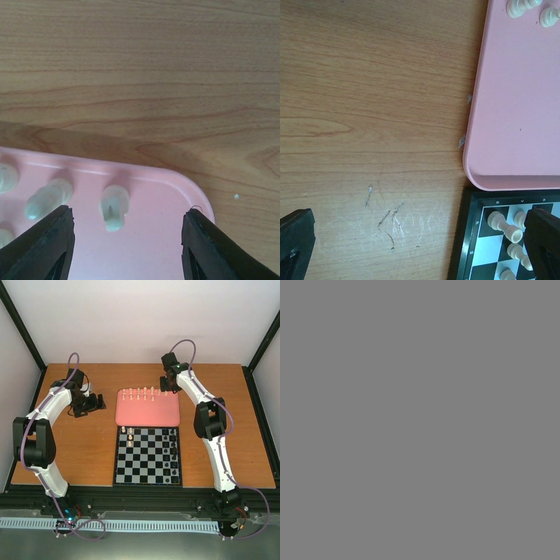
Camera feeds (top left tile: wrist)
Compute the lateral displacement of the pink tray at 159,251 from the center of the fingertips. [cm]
Right 1.8 cm
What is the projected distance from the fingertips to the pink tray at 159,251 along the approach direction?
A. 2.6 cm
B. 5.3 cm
A.
